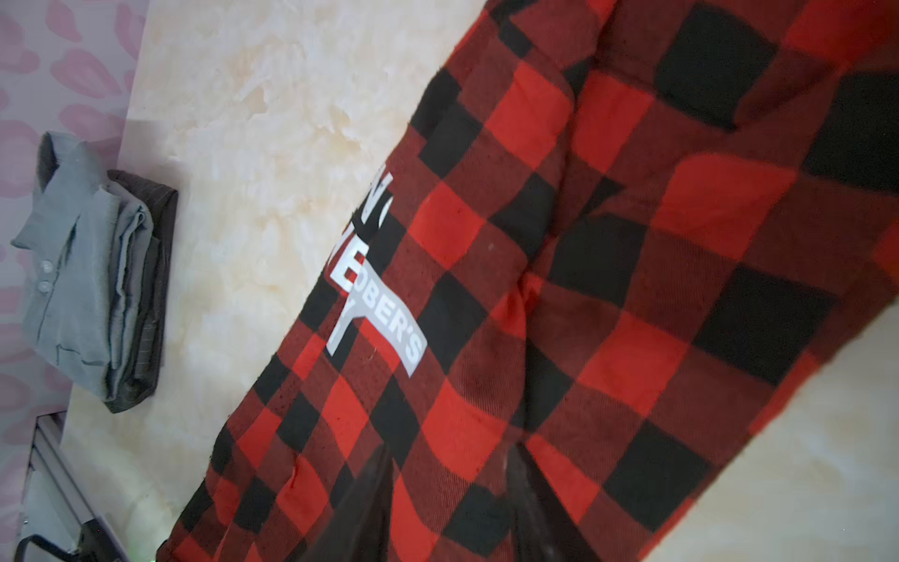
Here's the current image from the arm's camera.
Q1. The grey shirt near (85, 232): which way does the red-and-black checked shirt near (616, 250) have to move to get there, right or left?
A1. left

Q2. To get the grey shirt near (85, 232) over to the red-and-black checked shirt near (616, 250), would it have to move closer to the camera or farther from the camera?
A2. closer

